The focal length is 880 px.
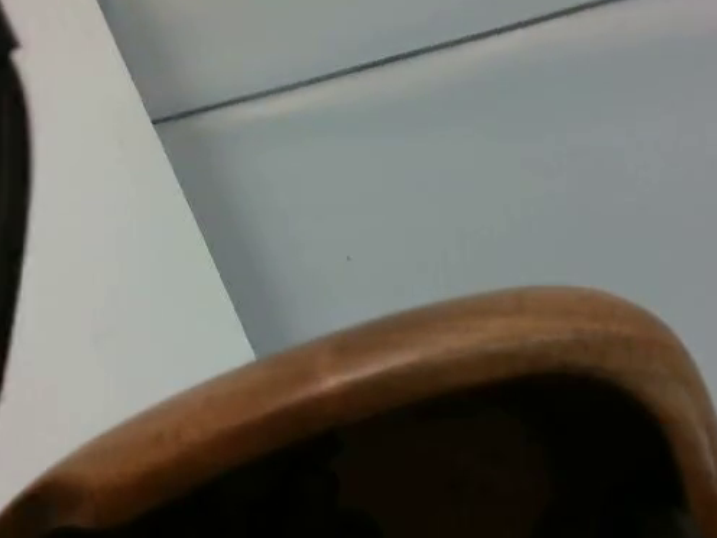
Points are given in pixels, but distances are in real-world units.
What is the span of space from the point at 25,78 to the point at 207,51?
0.115 metres

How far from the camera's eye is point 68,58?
1.594ft

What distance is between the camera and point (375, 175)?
0.537m

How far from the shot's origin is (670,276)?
0.519 meters

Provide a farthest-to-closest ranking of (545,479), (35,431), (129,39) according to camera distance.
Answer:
(129,39) > (35,431) > (545,479)

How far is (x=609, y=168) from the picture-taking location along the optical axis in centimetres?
50.0

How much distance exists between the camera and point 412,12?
485mm

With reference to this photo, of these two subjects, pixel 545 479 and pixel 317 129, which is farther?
pixel 317 129

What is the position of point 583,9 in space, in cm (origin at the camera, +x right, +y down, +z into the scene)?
(11.9, -13.8, 47.9)

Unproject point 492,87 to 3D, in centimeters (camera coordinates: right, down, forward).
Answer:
(7.4, -10.0, 49.5)

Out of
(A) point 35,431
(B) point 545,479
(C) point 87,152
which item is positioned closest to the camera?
(B) point 545,479

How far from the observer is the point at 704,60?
46.7cm

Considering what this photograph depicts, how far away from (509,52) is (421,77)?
0.165ft

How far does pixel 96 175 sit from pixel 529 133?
24.3 cm

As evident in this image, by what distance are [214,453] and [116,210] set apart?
0.419m

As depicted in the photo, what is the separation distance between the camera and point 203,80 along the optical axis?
0.546m

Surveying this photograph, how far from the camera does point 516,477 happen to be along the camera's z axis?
0.122m

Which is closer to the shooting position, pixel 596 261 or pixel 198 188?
pixel 596 261

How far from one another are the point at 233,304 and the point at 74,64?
20.1 cm

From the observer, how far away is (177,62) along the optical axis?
547mm

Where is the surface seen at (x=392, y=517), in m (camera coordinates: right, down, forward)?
(0.005, 0.036, 0.126)

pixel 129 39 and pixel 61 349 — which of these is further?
pixel 129 39

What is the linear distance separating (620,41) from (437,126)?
0.107 meters
